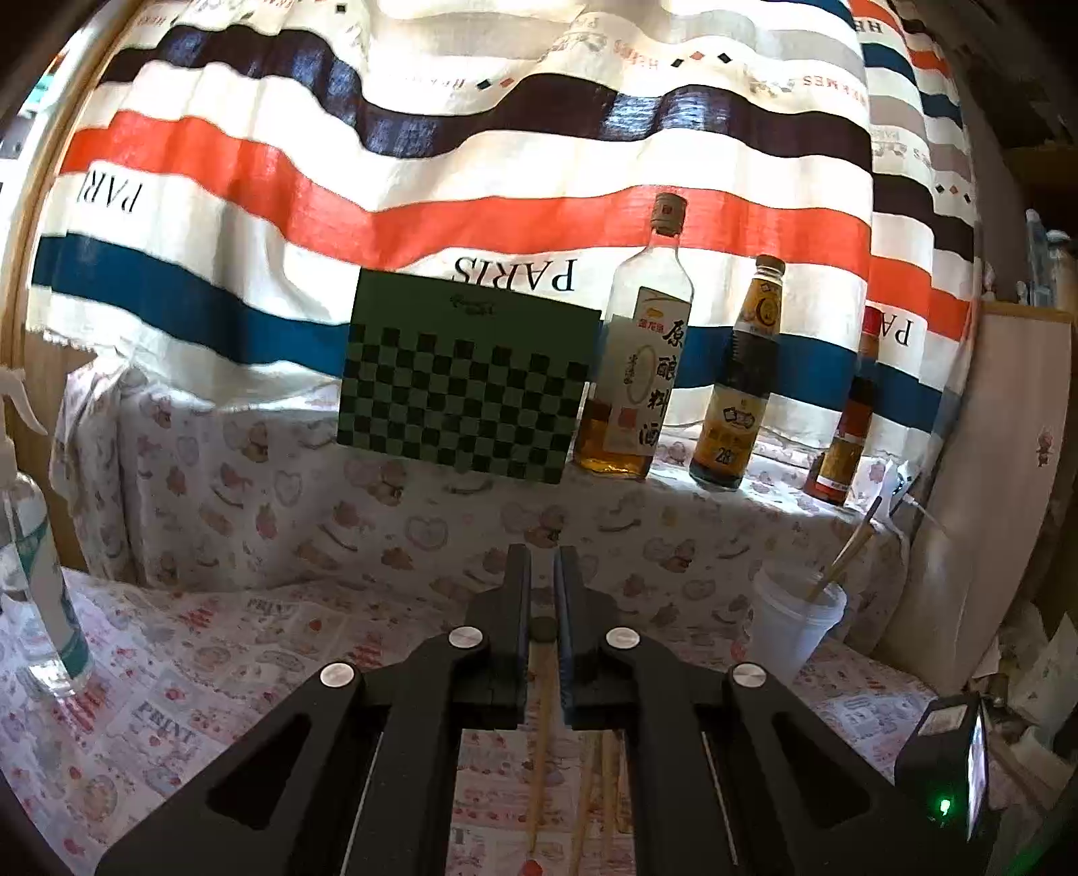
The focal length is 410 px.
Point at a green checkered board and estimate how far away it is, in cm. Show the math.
Pixel: (473, 403)
Opposite edges: (452, 465), (475, 313)
Apparent size = sqrt((475 - 452)^2 + (465 - 313)^2) = 154 px
Real size ≈ 11.0 cm
Distance = focal length * real size / apparent size = 410 * 11.0 / 154 = 29.3 cm
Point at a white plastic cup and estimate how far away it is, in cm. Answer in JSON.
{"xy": [787, 628], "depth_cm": 27.8}
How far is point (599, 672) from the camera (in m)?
0.070
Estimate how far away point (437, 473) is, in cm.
31.5
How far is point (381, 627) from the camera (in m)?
0.303
